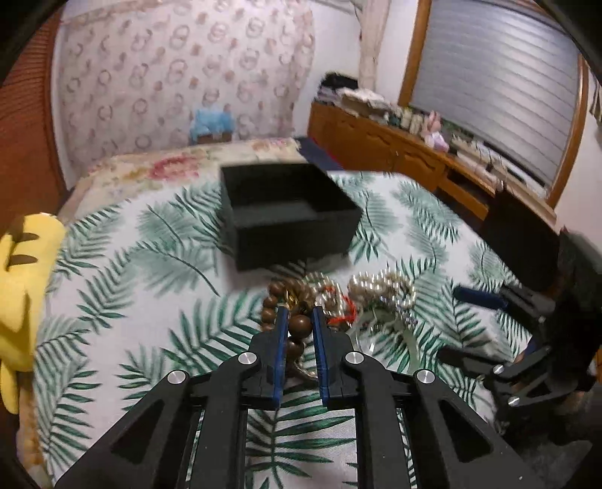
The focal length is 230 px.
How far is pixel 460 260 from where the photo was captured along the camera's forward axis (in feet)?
0.968

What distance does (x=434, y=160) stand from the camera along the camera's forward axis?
3.779ft

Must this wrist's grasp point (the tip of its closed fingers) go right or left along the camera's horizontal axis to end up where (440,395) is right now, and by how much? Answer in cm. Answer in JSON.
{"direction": "right", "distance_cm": 4.4}

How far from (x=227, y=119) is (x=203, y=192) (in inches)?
72.79

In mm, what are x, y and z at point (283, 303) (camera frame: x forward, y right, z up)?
(182, -14, -38)

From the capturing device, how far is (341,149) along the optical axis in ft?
6.002

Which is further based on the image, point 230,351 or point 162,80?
point 162,80

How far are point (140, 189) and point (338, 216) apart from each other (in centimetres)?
96.9

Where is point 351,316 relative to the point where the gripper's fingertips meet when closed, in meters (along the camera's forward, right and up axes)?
(0.052, 0.042, -0.014)

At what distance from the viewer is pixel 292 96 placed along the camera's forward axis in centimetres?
181.3

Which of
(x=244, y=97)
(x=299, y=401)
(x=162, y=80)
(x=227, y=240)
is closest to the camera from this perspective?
(x=299, y=401)

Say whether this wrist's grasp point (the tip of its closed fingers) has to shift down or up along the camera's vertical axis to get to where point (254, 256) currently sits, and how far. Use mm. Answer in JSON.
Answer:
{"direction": "up", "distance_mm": 35}

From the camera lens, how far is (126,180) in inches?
32.46

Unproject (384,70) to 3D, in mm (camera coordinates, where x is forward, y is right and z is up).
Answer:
(1535, 778, 1737)

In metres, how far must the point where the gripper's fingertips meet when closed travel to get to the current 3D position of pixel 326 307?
0.055

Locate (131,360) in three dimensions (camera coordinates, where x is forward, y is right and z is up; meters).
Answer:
(0.133, -0.134, -0.083)

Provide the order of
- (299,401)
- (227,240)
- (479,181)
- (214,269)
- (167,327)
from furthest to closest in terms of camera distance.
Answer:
(479,181), (227,240), (214,269), (167,327), (299,401)

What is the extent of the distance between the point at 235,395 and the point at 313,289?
13.7 centimetres

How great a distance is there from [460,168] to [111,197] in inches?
68.60

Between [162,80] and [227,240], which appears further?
[162,80]

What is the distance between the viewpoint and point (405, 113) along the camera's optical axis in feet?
4.879

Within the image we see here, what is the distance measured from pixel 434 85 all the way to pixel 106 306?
2.225 m

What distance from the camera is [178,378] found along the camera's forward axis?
63 millimetres

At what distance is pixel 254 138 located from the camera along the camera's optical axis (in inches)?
77.45

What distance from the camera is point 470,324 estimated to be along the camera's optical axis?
0.687 ft

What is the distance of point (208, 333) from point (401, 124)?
200.0 centimetres
